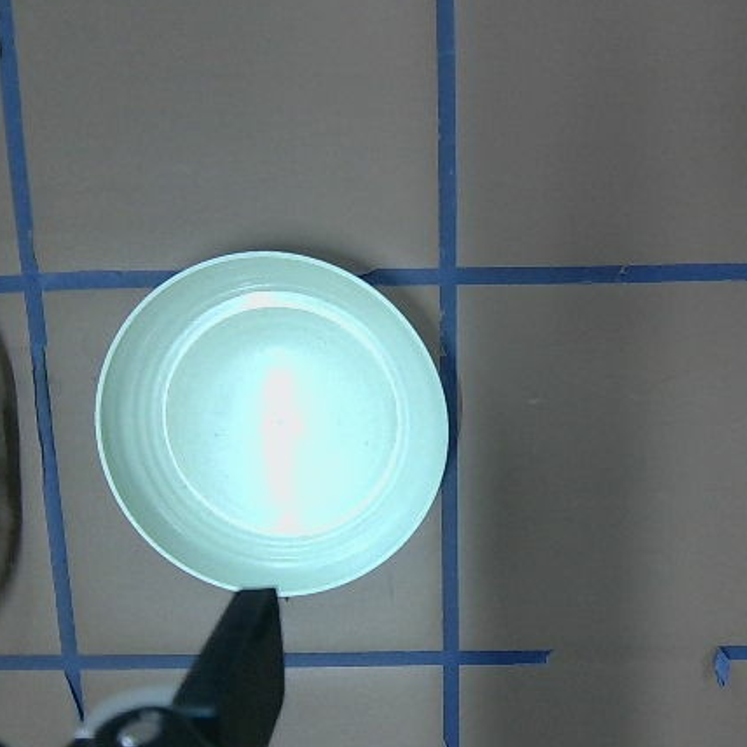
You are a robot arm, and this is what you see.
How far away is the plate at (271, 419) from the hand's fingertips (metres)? Estimated at 0.343 meters.
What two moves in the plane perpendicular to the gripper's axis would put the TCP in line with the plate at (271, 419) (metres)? It's 0.132 meters left and 0.033 meters down.
